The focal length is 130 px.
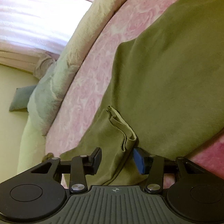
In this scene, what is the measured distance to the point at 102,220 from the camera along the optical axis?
35 millimetres

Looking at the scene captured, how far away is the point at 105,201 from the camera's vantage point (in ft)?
0.15

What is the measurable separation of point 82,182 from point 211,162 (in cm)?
10.9

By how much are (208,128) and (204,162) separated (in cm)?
3.6

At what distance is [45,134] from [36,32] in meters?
1.56

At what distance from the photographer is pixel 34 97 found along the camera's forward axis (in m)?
0.91

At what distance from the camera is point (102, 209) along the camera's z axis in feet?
0.13

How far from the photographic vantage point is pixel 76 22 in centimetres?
139.4

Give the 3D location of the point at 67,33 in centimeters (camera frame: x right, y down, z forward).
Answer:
(-65.4, -114.3, 151.1)

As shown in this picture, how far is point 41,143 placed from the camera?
818 millimetres

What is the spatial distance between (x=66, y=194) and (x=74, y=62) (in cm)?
75.0

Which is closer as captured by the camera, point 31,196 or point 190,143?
point 31,196

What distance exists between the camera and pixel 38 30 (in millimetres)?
1357

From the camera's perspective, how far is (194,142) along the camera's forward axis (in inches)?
3.38

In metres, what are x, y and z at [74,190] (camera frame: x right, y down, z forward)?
(-0.019, 0.037, 0.051)

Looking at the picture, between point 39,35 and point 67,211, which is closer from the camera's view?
point 67,211

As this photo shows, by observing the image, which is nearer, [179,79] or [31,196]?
[31,196]
